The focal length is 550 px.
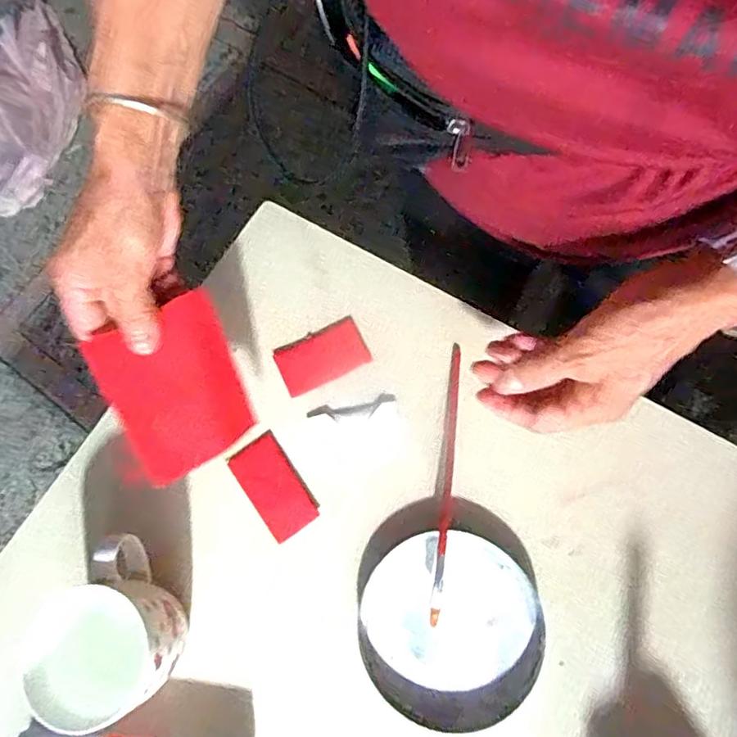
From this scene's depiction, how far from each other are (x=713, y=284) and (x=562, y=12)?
15.8 centimetres

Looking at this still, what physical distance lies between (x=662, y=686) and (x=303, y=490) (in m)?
0.283

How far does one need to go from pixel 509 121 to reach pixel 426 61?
0.057 meters

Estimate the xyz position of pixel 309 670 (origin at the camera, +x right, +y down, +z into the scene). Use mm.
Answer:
(-43, 216, 392)

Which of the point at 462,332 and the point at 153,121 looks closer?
the point at 153,121

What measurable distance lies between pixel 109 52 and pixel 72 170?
1.168m

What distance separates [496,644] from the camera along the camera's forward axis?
38.8 cm

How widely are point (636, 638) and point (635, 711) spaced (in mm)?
45

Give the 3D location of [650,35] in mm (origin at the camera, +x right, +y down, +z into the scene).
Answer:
(105, -124, 204)

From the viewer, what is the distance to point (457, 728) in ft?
1.199

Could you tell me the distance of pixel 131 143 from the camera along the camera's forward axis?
0.330m

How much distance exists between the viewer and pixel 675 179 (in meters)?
0.299

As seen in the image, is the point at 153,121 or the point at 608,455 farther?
the point at 608,455

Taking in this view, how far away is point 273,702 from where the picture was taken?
1.267 ft

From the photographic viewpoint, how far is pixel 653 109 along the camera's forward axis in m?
0.244

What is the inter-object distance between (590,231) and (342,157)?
0.838 ft

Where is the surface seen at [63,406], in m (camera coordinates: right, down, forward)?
(-0.644, 0.080, 1.155)

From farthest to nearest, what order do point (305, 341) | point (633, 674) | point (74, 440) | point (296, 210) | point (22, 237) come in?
point (22, 237) > point (74, 440) > point (296, 210) > point (305, 341) > point (633, 674)

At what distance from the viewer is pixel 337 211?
20.40 inches

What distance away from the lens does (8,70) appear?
4.489ft

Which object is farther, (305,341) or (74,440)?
(74,440)

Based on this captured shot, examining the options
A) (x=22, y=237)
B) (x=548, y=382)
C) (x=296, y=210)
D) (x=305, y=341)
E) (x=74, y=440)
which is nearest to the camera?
(x=548, y=382)

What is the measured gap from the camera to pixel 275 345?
472 millimetres
